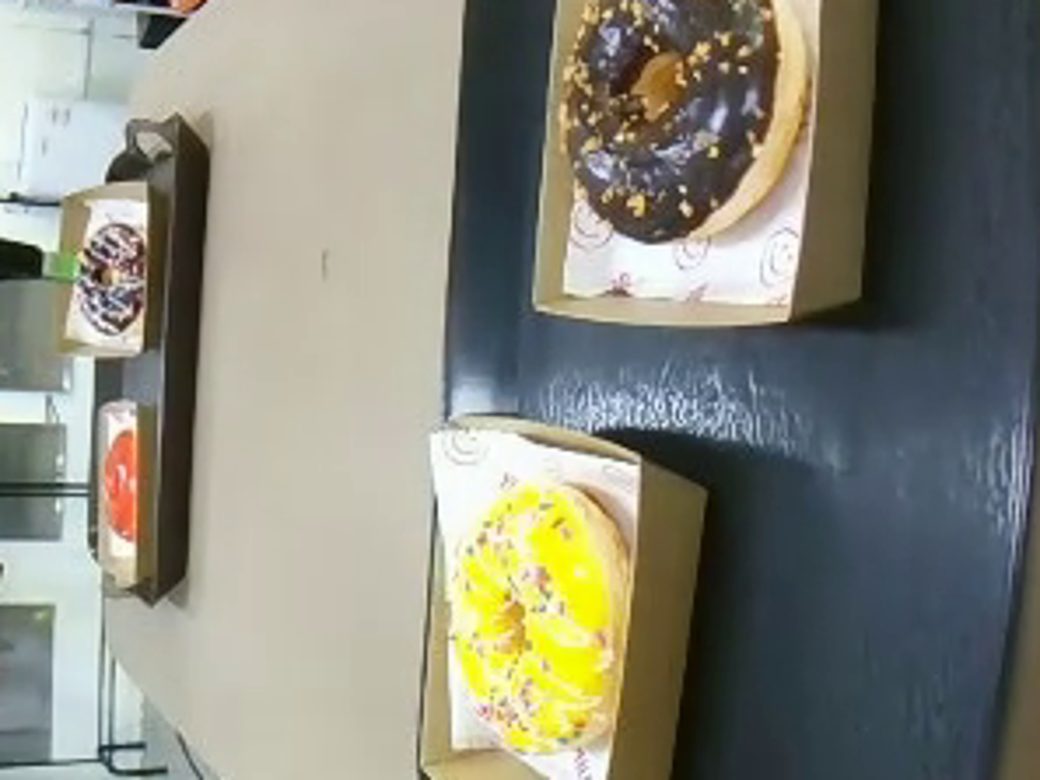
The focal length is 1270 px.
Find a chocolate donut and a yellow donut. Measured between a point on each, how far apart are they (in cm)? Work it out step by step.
Chocolate donut: pixel (688, 68), depth ~ 34.2 cm
Yellow donut: pixel (541, 575), depth ~ 42.7 cm
Gap in the image plane ~ 15.2 cm
Depth gap = 42.7 - 34.2 = 8.5 cm
Total distance = sqrt(gap in the image plane**2 + depth gap**2) = sqrt(15.2**2 + 8.5**2) = 17.4 cm
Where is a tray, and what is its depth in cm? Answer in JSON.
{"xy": [859, 442], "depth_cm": 33.1}
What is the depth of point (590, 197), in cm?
38.8
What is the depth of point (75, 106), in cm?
440.9
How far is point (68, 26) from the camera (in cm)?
439.1
